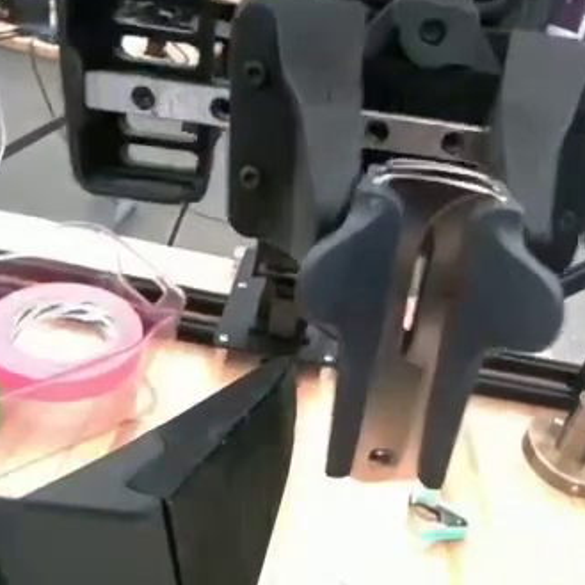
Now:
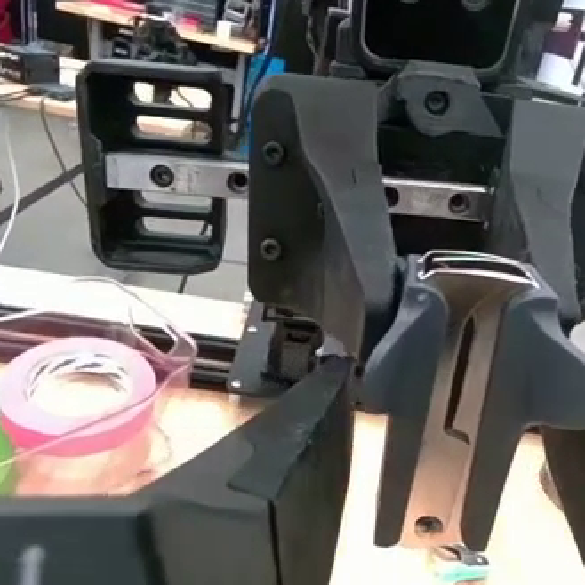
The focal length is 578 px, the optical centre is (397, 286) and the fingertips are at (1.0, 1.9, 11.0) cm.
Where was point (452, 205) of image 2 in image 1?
[445, 144]
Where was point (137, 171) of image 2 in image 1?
[118, 91]
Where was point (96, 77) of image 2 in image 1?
out of view
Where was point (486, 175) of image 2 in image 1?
[482, 114]
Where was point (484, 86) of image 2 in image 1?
[486, 20]
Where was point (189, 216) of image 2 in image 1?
[175, 145]
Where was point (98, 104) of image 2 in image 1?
[79, 17]
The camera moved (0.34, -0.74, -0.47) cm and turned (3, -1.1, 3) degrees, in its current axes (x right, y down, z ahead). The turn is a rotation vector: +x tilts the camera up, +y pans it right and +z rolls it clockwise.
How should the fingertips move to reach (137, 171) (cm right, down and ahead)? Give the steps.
Match in image 1: (118, 91)
Lens distortion: small
With the camera's turn undone = (118, 91) rotated by (-3, 1.1, -3) degrees = (127, 140)
Shift in y = 140 − 171 = -31 px
Pixels from centre = 140 − 286 = -146 px
Depth = (focal length × move down − pixels from centre × move ahead) ÷ shift = (578 × (-0.74) − (-146) × (-0.47)) ÷ (-31) = (-427.72 − 68.62) ÷ (-31) = -496.34 ÷ (-31) = 16.0 cm
Right of the camera = (x − centre x) × depth ÷ focal length = (137 − 397) × 16.0 ÷ 578 = -7.2 cm
Down from the camera = (y − centre y) × depth ÷ focal length = (171 − 286) × 16.0 ÷ 578 = -3.2 cm
From the fingertips = (right, down, depth) − fingertips = (-7.2, -3.2, 16.0) − (1.0, 1.9, 11.0) = (-8.2, -5.1, 5.0) cm
Between the fingers? no
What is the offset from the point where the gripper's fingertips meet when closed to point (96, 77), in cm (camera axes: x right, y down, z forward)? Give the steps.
Match in image 1: out of view, so can't triangulate
Depth by eye ≈ 14.3 cm
Right of the camera = (x − centre x) × depth ÷ focal length = (96 − 397) × 14.3 ÷ 578 = -7.4 cm
Down from the camera = (y − centre y) × depth ÷ focal length = (77 − 286) × 14.3 ÷ 578 = -5.2 cm
From the fingertips = (right, down, depth) − fingertips = (-7.4, -5.2, 14.3) − (1.0, 1.9, 11.0) = (-8.4, -7.1, 3.3) cm
Between the fingers? no
